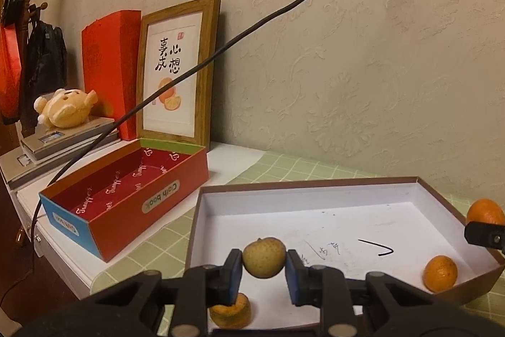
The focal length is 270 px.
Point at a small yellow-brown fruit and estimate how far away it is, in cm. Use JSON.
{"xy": [264, 256], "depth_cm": 13.9}
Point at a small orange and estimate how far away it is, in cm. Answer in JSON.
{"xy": [487, 211], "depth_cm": 16.3}
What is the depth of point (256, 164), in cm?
50.5
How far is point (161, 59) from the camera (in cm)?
54.6
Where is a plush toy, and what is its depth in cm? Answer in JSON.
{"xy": [67, 109], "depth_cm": 53.8}
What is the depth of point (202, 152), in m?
0.415
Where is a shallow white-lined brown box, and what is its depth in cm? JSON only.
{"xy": [358, 226], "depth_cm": 33.4}
